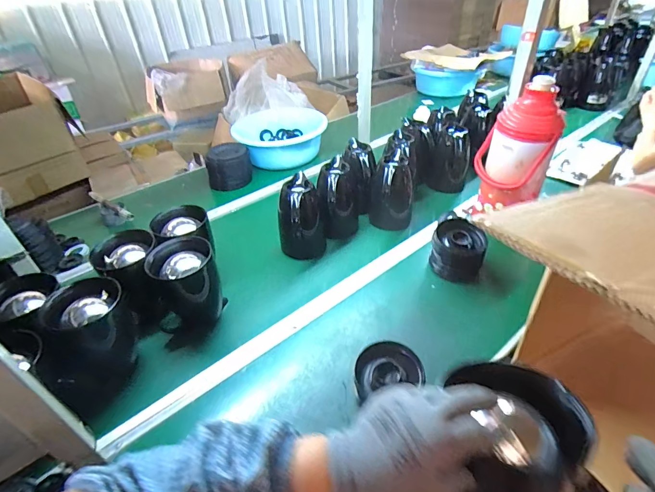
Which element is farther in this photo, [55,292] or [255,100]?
[255,100]

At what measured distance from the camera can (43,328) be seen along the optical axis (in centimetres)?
69.4

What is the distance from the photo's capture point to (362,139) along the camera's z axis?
1.537 metres

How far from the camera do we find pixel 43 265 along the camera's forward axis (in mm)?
969

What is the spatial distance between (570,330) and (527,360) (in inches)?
4.13

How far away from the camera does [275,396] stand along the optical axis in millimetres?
704

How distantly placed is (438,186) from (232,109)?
1.401 meters

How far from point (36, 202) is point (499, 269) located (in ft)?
5.833

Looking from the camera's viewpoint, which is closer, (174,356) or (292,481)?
(292,481)

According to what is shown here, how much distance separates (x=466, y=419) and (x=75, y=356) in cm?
67.7

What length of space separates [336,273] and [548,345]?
0.512m

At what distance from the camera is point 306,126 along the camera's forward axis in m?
1.808

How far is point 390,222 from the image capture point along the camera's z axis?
1084 millimetres

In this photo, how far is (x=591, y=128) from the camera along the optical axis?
5.608 feet

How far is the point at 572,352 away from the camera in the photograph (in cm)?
74.8

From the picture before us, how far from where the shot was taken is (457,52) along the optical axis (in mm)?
2081

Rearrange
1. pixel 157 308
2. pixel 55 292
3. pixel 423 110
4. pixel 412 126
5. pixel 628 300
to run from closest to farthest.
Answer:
pixel 628 300 → pixel 55 292 → pixel 157 308 → pixel 412 126 → pixel 423 110

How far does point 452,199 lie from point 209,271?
875mm

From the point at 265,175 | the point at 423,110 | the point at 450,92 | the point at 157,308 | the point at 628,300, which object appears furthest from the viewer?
the point at 450,92

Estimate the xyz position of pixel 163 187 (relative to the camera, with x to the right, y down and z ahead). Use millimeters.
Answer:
(-602, -216, 1352)

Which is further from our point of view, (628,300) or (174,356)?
(174,356)

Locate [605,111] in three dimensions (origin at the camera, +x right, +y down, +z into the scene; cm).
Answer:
(139.0, -67.2, 184.3)

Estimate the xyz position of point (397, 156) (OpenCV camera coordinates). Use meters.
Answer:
(0.199, -0.254, 1.049)
